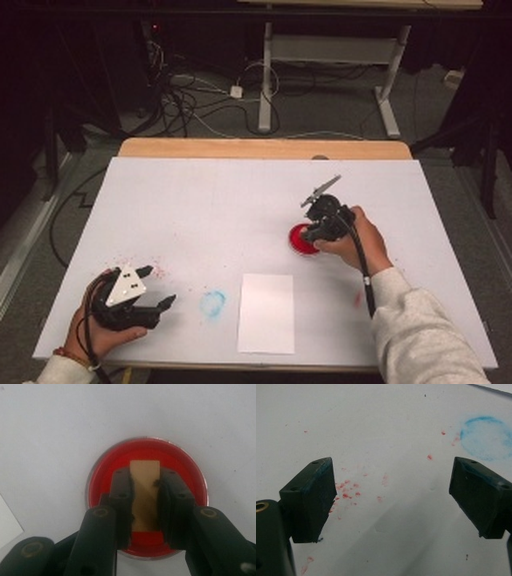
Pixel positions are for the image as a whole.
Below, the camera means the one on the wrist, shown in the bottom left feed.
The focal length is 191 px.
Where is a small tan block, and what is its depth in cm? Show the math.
Location: (144, 492)
Endpoints: (145, 460), (145, 531)
Span in pixels = 531 − 460 = 71 px
Actual span ≈ 3.7 cm
Depth = focal length × actual span / span in pixels = 191 × 3.7 / 71 = 10.0 cm
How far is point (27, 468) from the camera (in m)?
0.14
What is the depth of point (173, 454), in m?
0.13
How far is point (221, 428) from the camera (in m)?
0.15
